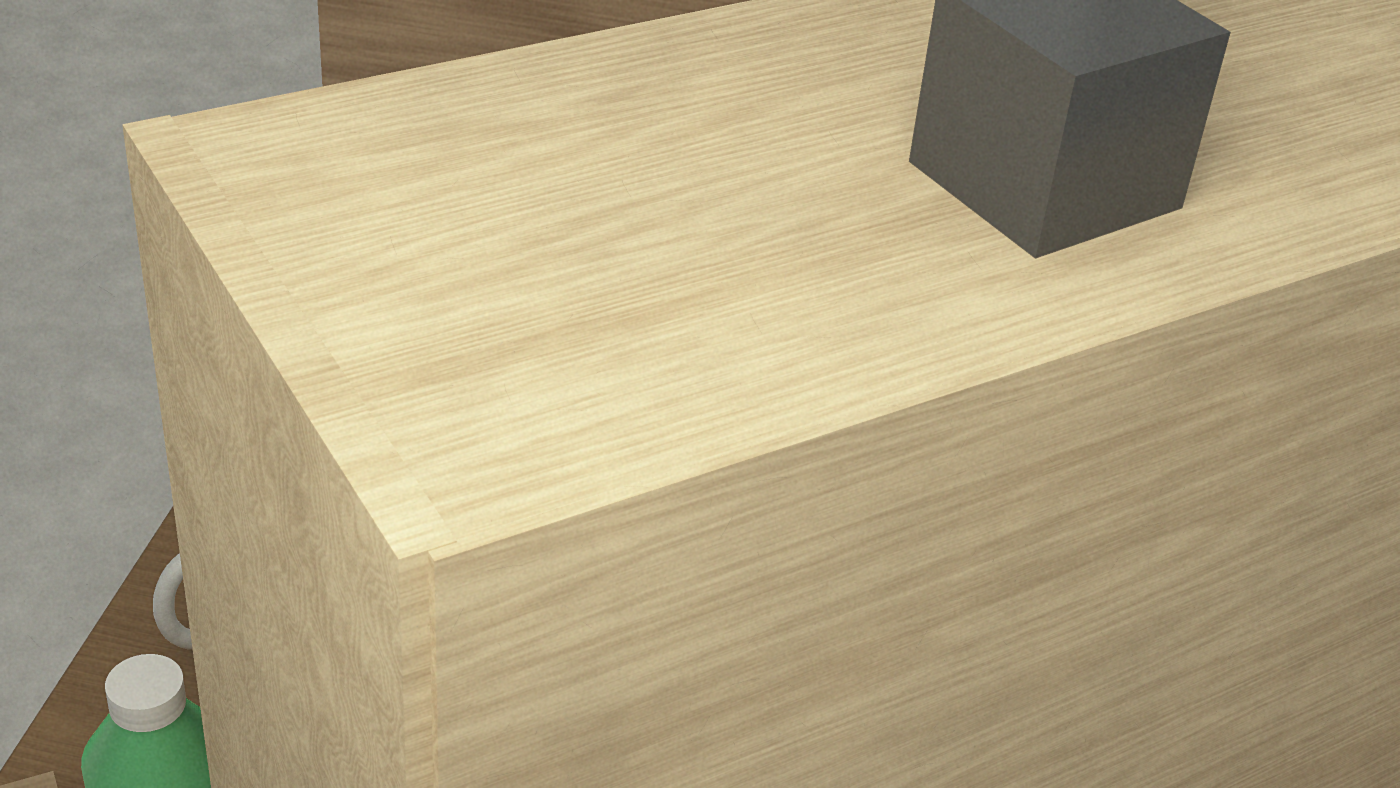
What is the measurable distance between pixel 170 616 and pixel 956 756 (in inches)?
17.78

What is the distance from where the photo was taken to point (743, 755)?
539mm

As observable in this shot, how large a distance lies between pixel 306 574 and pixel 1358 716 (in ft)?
1.47

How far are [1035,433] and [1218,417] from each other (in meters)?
0.08

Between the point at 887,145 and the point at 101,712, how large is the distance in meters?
0.54

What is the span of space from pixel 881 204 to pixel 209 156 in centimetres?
19.9

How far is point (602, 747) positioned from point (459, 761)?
0.04 metres

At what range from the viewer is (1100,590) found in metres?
0.59

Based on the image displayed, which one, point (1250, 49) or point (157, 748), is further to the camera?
point (157, 748)

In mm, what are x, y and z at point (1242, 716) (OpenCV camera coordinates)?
(200, 119, 696)

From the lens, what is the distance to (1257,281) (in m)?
0.54

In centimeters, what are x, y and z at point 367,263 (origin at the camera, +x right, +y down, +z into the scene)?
(-9.1, -3.6, 51.7)

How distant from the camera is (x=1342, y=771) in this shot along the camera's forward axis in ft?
2.55

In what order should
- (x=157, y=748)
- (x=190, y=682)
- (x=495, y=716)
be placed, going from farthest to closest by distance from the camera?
(x=190, y=682)
(x=157, y=748)
(x=495, y=716)

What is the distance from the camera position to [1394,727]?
77.8 cm

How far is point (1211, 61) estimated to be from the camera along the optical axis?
53.7cm

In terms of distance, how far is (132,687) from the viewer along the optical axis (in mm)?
747

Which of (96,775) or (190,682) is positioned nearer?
(96,775)

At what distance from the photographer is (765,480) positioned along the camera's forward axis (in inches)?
18.57

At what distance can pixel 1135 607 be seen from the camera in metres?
0.61

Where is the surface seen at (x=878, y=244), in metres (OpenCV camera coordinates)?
(0.051, -0.043, 0.543)

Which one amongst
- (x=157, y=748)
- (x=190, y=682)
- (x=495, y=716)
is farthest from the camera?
(x=190, y=682)

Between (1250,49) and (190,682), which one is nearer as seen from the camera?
(1250,49)
